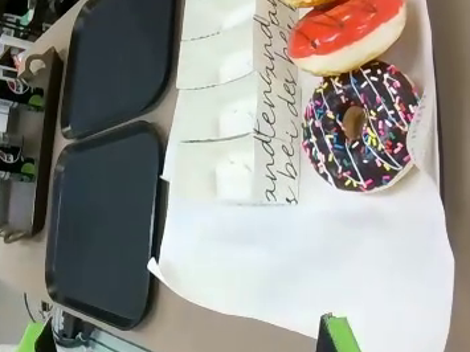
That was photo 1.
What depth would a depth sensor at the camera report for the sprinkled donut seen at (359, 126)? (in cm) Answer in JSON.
{"estimate_cm": 33.0}

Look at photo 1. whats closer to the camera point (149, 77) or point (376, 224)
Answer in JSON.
{"estimate": "point (376, 224)"}

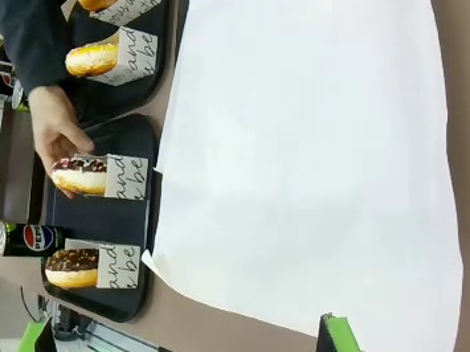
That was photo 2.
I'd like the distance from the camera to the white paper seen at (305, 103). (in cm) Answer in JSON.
{"estimate_cm": 38.9}

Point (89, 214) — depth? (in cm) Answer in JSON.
{"estimate_cm": 65.8}

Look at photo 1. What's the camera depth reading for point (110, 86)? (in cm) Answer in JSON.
{"estimate_cm": 67.8}

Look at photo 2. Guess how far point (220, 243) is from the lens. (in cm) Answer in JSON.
{"estimate_cm": 44.1}

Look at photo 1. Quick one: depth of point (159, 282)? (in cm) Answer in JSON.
{"estimate_cm": 53.1}

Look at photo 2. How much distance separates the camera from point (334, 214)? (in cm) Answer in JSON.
{"estimate_cm": 35.8}

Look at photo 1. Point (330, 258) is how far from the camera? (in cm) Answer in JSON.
{"estimate_cm": 35.7}

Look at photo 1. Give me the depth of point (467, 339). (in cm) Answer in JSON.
{"estimate_cm": 27.9}

